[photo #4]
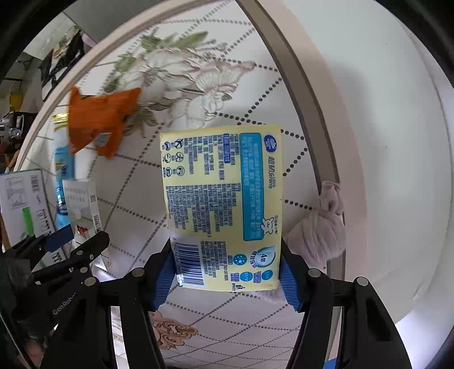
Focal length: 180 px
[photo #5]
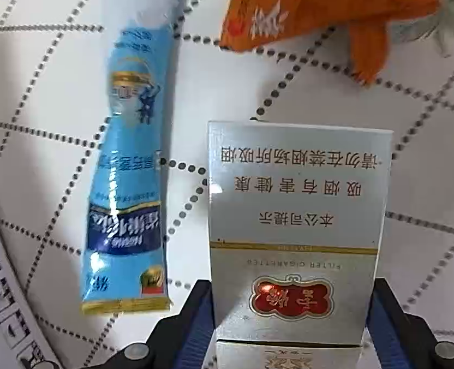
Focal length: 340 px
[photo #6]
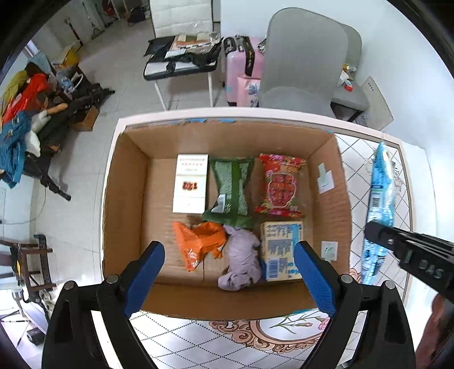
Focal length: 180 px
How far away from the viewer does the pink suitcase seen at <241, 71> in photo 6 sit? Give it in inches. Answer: 31.4 inches
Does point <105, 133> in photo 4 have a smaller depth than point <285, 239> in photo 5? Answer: no
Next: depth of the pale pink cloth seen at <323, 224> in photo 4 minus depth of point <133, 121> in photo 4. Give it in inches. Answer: -1.0 inches
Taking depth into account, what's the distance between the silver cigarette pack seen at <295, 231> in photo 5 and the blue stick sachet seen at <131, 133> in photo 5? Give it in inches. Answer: 2.7 inches
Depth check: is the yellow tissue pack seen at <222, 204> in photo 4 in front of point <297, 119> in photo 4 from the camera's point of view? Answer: yes
